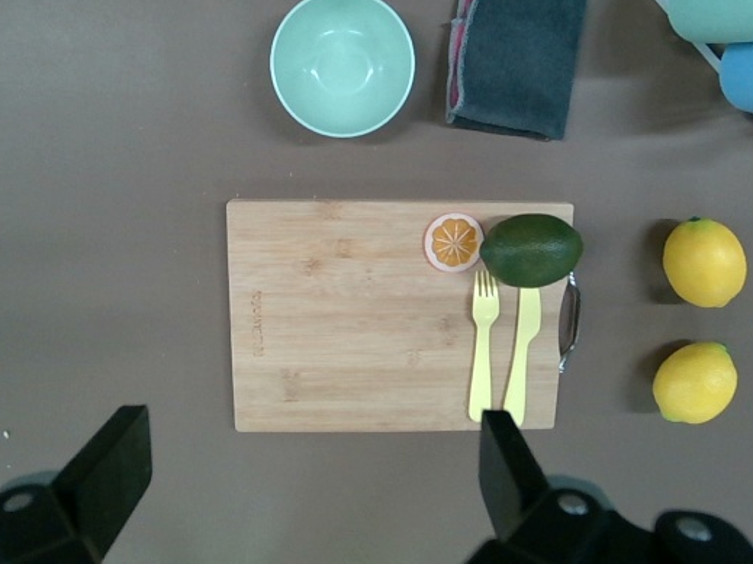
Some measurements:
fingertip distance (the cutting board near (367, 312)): 15.3 in
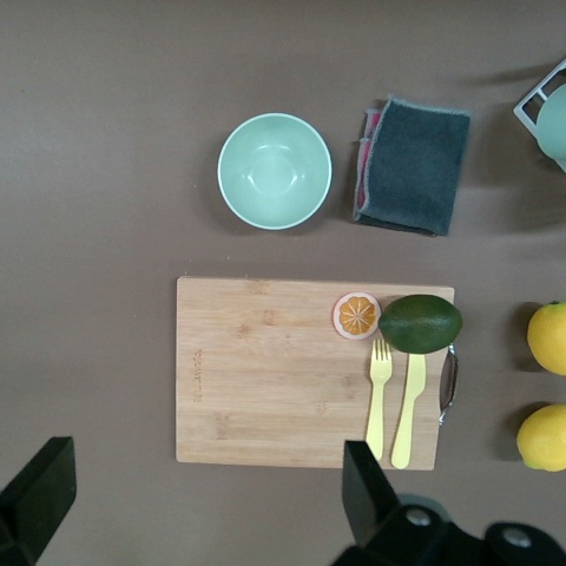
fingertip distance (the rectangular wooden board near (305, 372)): 16.1 in
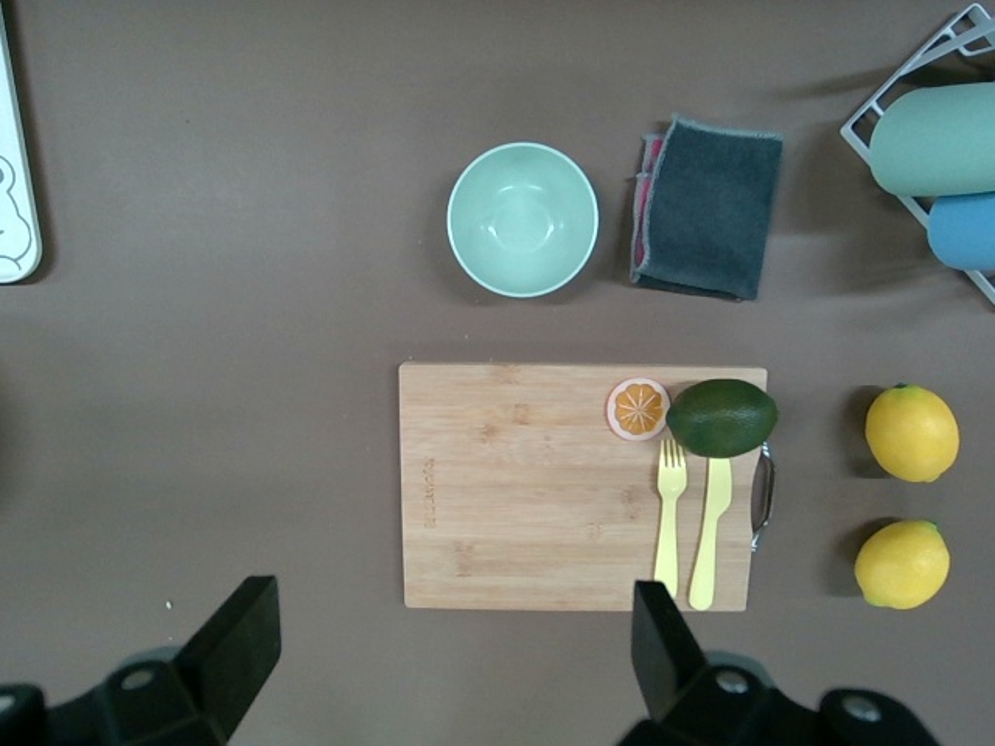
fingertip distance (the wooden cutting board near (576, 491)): 16.0 in
